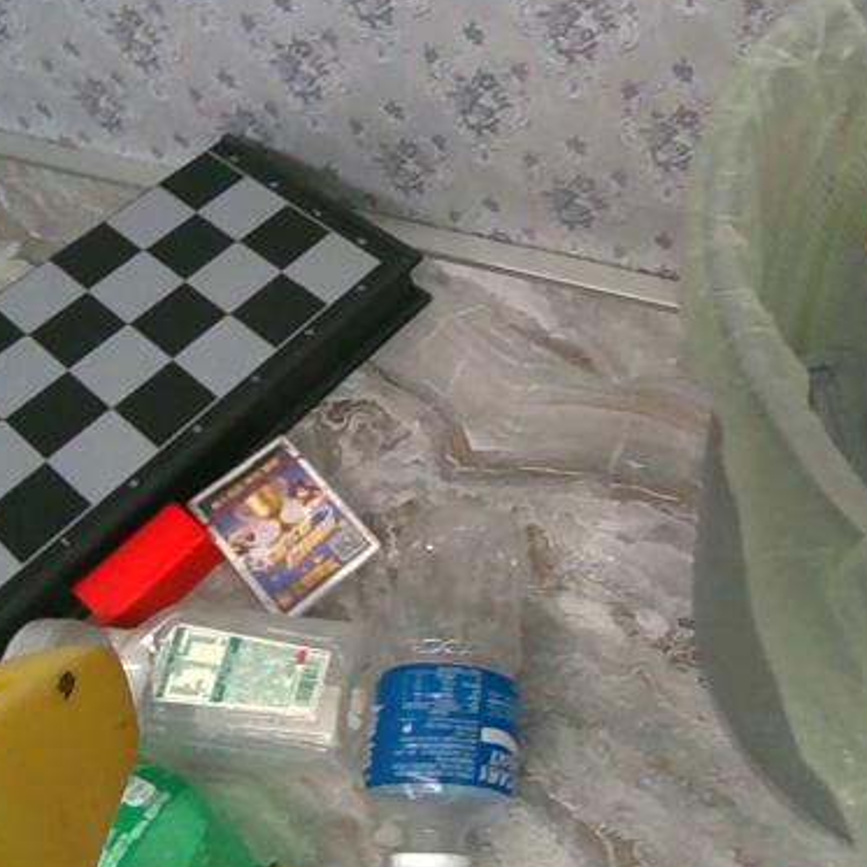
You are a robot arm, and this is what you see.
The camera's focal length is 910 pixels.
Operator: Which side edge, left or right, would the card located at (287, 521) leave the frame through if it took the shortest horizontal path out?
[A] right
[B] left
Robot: B
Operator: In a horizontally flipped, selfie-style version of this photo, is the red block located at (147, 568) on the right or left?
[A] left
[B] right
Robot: B
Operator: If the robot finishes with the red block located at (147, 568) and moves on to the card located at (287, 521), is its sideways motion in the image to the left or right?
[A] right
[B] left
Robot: A
